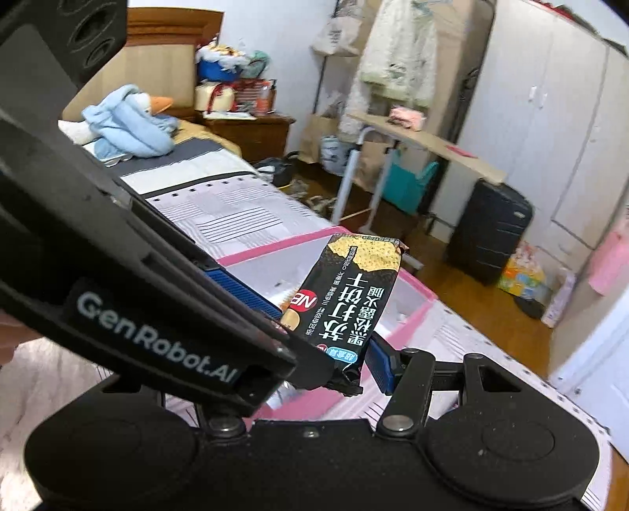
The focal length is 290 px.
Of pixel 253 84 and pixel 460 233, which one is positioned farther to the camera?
pixel 460 233

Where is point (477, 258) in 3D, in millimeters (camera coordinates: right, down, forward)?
(932, -76, 1441)

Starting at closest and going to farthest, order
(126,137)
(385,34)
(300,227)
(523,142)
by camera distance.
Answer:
(300,227)
(126,137)
(385,34)
(523,142)

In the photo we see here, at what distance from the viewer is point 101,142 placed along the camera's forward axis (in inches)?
28.92

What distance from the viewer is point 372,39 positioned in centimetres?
108.9

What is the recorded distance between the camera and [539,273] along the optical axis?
1348 millimetres

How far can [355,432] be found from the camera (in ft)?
0.18

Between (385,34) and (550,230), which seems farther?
(550,230)

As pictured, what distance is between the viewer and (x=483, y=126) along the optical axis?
1287mm

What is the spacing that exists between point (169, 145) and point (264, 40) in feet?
3.25

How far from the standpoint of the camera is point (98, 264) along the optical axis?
0.125ft

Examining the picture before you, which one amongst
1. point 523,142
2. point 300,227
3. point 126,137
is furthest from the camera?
point 523,142

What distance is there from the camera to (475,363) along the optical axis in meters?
0.09

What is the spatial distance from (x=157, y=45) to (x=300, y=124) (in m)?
1.16

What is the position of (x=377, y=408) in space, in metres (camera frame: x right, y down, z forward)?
(0.090, 0.183, 0.356)

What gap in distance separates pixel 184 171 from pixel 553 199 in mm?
1802

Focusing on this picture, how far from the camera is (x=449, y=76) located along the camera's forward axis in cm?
132.3

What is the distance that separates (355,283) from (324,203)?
1.58 metres

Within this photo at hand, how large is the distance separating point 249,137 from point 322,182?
2.571 ft

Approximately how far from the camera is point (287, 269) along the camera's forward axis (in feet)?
1.58

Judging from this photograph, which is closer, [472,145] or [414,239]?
[472,145]

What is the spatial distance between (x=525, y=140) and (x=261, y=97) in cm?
142.7

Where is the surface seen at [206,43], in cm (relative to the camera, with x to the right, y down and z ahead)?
(-49.9, -110.6, 103.8)
